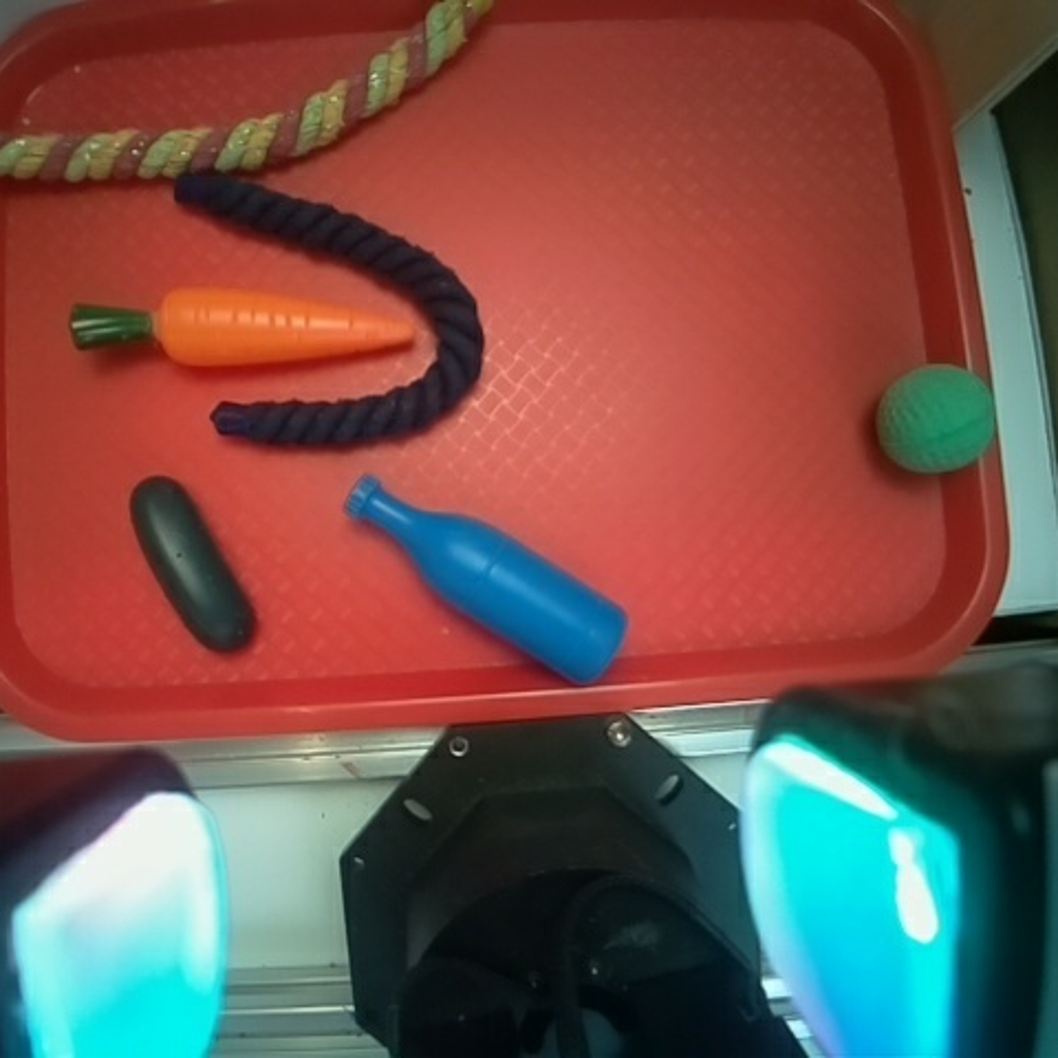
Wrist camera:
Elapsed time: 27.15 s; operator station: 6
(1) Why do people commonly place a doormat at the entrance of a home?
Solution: A doormat allows people to wipe dirt and moisture from their shoes before they enter.
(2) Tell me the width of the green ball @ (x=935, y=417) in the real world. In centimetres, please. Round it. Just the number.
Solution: 4
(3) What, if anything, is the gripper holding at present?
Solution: Nothing at all.
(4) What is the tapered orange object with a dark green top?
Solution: It is a toy carrot.
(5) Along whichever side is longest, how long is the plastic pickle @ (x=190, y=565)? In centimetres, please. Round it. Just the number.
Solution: 7
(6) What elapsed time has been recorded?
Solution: 27.15 s
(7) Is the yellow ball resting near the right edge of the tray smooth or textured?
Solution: The ball near the right edge is green rather than yellow, and its surface appears textured.
